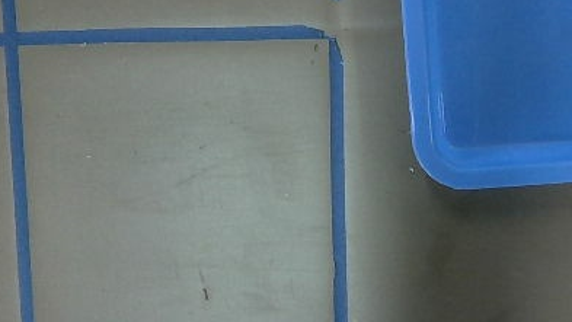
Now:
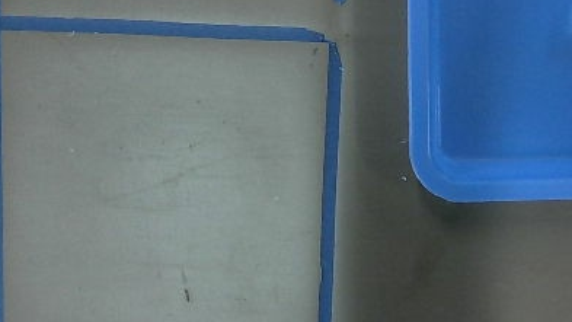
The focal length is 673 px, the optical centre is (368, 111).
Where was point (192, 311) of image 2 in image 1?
[212, 309]
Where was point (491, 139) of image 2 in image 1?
[496, 125]
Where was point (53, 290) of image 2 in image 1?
[78, 293]
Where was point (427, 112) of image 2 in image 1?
[426, 101]
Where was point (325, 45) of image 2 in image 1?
[325, 41]
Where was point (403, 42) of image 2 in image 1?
[402, 34]
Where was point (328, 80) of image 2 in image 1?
[330, 76]
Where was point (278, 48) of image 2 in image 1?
[280, 47]
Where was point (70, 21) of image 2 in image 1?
[81, 32]
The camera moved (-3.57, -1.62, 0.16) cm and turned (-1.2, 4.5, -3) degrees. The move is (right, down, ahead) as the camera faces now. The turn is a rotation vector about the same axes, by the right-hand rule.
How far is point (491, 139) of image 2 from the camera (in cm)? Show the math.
Match in image 1: (496, 125)
Lens distortion: small
Without the rotation = (496, 125) rotated by (1.2, -4.5, 3) degrees = (441, 116)
Disparity in x = 441 - 491 = -50 px
Pixels from centre = 441 - 368 = 73 px
Depth = (focal length · move right - pixels from centre · move ahead) / disparity = (673 · (-3.57) - 73 · 0.16) / (-50) = (-2402.61 - 11.68) / (-50) = -2414.29 / (-50) = 48.3 cm
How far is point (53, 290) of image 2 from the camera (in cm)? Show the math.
Match in image 1: (78, 293)
Lens distortion: small
Without the rotation = (78, 293) rotated by (1.2, -4.5, 3) degrees = (6, 267)
Disparity in x = 6 - 53 = -47 px
Pixels from centre = 6 - 368 = -362 px
Depth = (focal length · move right - pixels from centre · move ahead) / disparity = (673 · (-3.57) - (-362) · 0.16) / (-47) = (-2402.61 - (-57.92)) / (-47) = -2344.69 / (-47) = 49.9 cm
